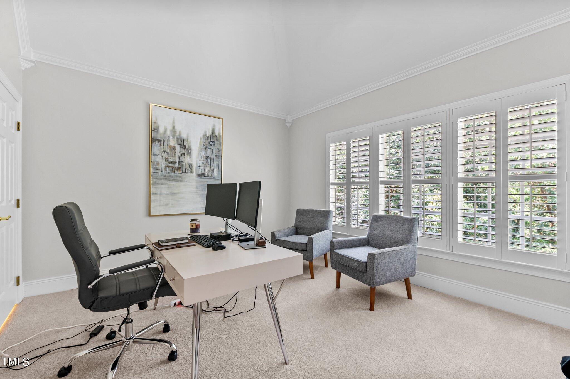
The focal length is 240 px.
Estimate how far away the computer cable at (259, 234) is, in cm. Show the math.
Edge pixels: (248, 225), (254, 245)
Physical span ≈ 14.6 cm
Span in pixels = √((254 − 248)² + (245 − 225)²) = 21 px
Depth = focal length × physical span ÷ span in pixels = 240 × 14.6 ÷ 21 = 166.9 cm
